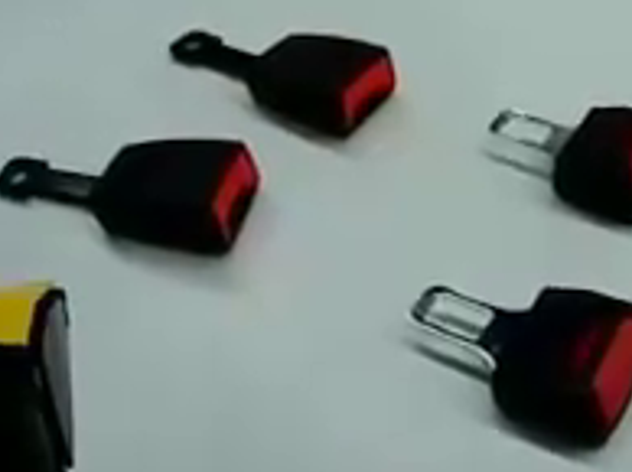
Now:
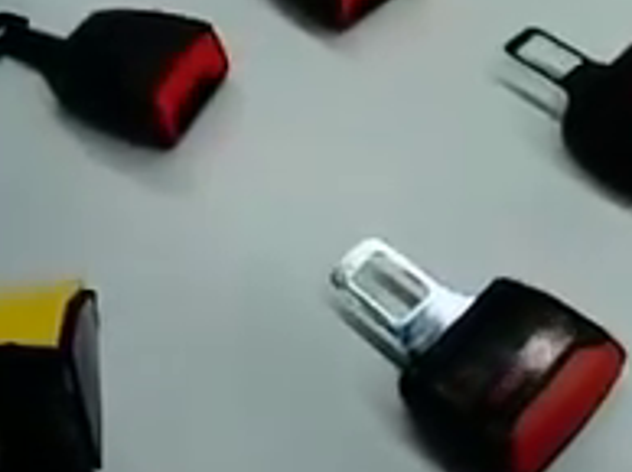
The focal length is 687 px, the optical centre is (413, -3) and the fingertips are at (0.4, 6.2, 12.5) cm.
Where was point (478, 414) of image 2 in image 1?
[564, 380]
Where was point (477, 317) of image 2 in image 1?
[538, 317]
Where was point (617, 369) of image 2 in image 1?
out of view
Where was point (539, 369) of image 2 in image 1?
[599, 342]
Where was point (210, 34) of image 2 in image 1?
[243, 149]
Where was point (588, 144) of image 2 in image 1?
[575, 189]
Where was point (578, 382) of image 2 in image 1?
[627, 348]
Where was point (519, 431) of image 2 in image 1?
[598, 387]
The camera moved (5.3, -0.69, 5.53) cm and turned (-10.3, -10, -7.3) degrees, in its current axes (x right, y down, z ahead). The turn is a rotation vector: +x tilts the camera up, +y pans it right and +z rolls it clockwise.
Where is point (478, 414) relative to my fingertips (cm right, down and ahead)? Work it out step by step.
In image 1: (564, 380)
Lens distortion: large, but it has little effect on this depth
Without the rotation = (564, 380) rotated by (10.3, 10, 7.3) degrees = (636, 267)
Disparity in x = 636 − 478 = 158 px
Pixels from centre = 636 − 413 = 223 px
Depth = (focal length × move right − pixels from centre × move ahead) / disparity = (687 × 5.3 − 223 × 5.53) / 158 = (3641.1 − 1233.19) / 158 = 2407.91 / 158 = 15.2 cm
Right of the camera ≈ 1.7 cm
Down from the camera ≈ 10.7 cm
From the fingertips = (right, down, depth) − fingertips = (1.7, 10.7, 15.2) − (0.4, 6.2, 12.5) = (1.3, 4.5, 2.7) cm
Would closing now pinch that exact spot? no
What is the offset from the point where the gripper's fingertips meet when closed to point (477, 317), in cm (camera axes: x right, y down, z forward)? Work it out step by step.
In image 1: (538, 317)
Lens distortion: large, but it has little effect on this depth
Without the rotation = (538, 317) rotated by (10.3, 10, 7.3) degrees = (620, 207)
Disparity in x = 620 − 477 = 143 px
Pixels from centre = 620 − 413 = 207 px
Depth = (focal length × move right − pixels from centre × move ahead) / disparity = (687 × 5.3 − 207 × 5.53) / 143 = (3641.1 − 1144.71) / 143 = 2496.39 / 143 = 17.5 cm
Right of the camera ≈ 1.8 cm
Down from the camera ≈ 8.9 cm
From the fingertips = (right, down, depth) − fingertips = (1.8, 8.9, 17.5) − (0.4, 6.2, 12.5) = (1.4, 2.7, 5.0) cm
Would closing now pinch that exact spot? no
